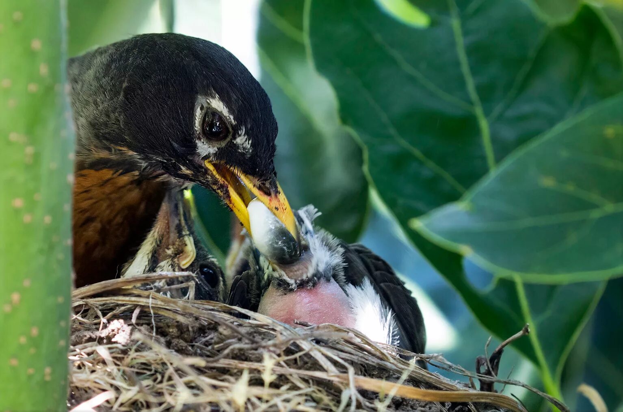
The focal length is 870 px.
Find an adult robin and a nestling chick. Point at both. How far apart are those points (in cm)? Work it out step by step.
Adult robin: pixel (163, 149), depth ≈ 20.9 cm
Nestling chick: pixel (323, 282), depth ≈ 20.4 cm
Difference in the image plane ≈ 4.9 cm
Depth difference = 20.9 − 20.4 = 0.5 cm
Straight-line distance = √(difference in the image plane² + depth difference²) = √(4.9² + 0.5²) = 4.9 cm
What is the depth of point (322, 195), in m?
0.25
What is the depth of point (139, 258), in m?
0.22
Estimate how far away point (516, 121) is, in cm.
22.7
